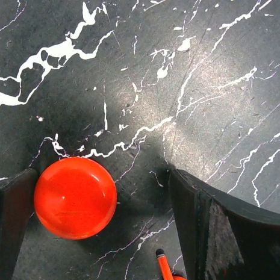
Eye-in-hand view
Do we move right or left to line up with the red earbud at 166,268?

Right

My fingers vs the red case at 75,198: how far apart, left to right?

1.5 cm left

